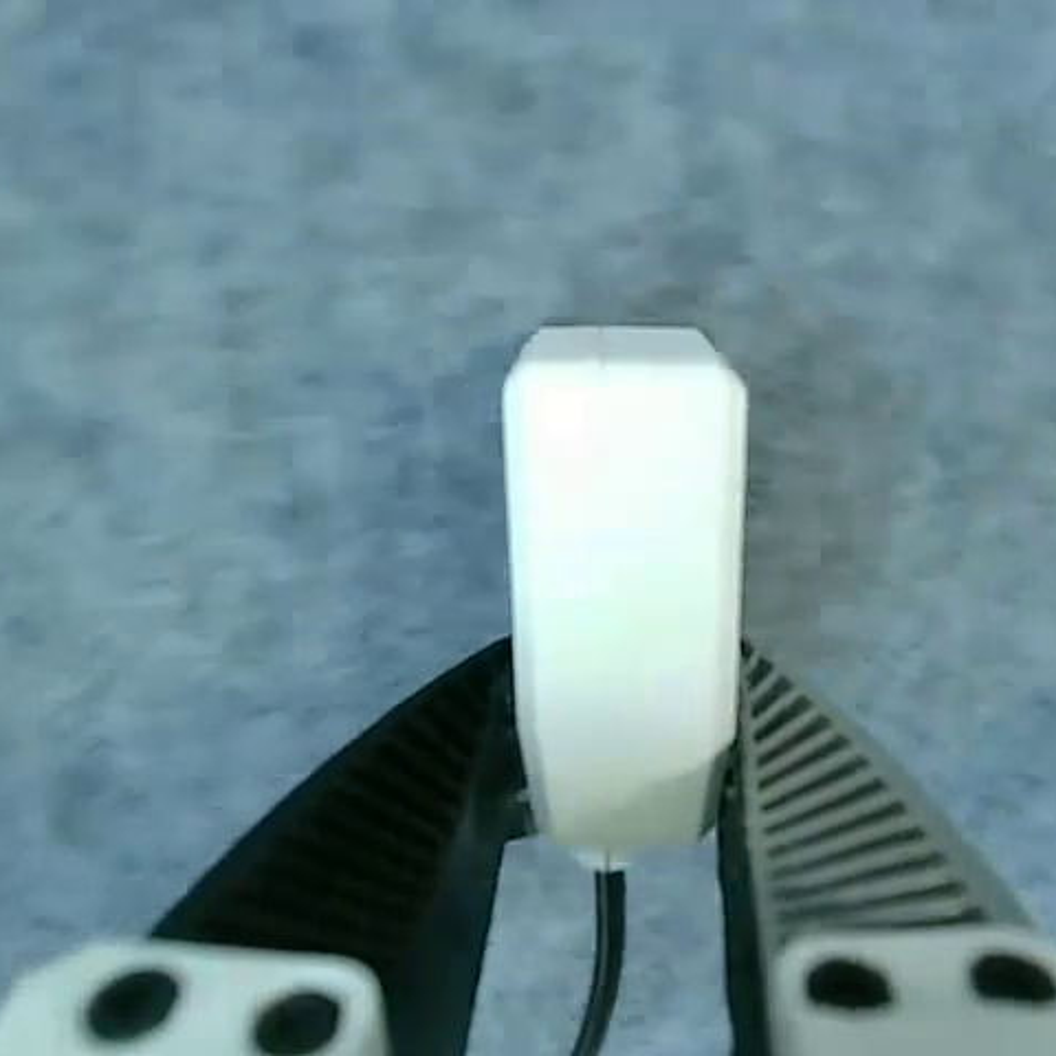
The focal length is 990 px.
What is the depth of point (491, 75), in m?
0.094
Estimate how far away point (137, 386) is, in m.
0.099
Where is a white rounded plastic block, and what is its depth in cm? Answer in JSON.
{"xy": [621, 416], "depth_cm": 9.5}
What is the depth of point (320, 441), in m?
0.107
